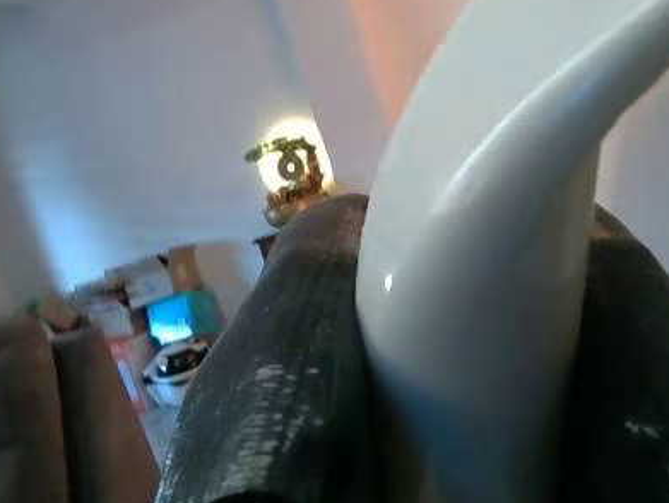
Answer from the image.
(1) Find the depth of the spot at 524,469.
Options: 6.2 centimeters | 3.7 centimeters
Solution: 6.2 centimeters
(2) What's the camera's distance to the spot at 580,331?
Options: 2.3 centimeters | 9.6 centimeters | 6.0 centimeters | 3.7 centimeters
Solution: 6.0 centimeters
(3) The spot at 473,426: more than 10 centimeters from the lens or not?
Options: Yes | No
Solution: No
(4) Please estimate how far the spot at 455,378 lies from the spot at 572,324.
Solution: 1.1 centimeters
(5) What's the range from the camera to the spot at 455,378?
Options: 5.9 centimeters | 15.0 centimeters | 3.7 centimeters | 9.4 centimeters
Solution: 5.9 centimeters
